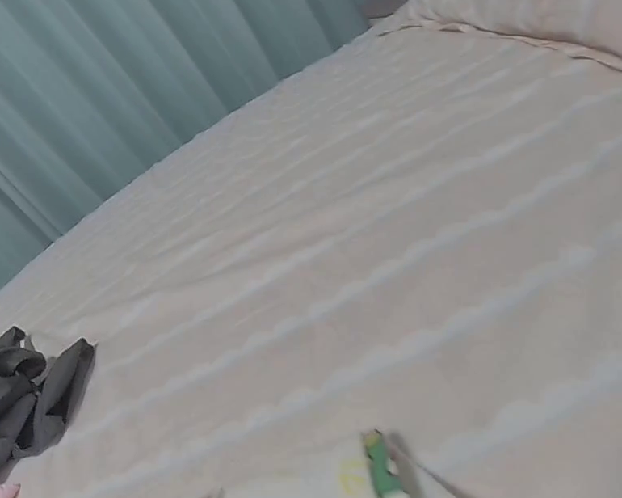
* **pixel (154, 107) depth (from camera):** 55.3 in
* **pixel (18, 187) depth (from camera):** 54.7 in
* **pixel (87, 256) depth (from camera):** 32.9 in
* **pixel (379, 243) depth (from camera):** 13.7 in
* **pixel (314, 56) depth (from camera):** 56.7 in
